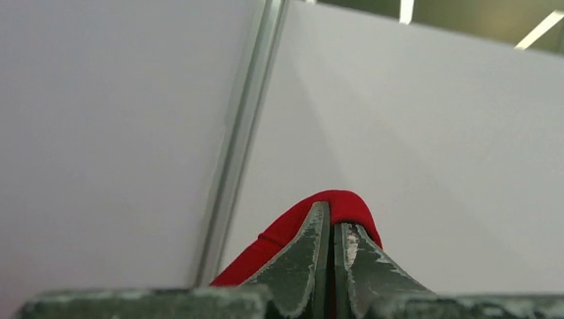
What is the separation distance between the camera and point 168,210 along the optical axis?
480 mm

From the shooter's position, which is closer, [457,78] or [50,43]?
[50,43]

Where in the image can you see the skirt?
(284, 231)

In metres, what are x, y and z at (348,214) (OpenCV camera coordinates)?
(0.020, 0.017, 0.128)

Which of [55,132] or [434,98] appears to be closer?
[55,132]

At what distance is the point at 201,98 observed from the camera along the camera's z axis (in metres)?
0.489

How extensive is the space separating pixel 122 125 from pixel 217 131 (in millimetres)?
155

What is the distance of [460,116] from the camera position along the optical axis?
47.9 cm

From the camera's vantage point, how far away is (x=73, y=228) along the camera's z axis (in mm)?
365

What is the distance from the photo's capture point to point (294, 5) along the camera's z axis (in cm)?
53.6

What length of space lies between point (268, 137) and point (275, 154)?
0.023 meters

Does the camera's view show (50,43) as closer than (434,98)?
Yes

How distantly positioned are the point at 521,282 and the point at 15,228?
49.8cm

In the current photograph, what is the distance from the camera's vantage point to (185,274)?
0.544 metres

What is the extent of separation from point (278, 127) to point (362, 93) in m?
0.115

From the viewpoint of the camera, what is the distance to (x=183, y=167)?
1.601 feet

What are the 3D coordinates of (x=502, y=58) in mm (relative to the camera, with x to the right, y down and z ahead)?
(256, -118, 462)

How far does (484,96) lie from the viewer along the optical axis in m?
0.470
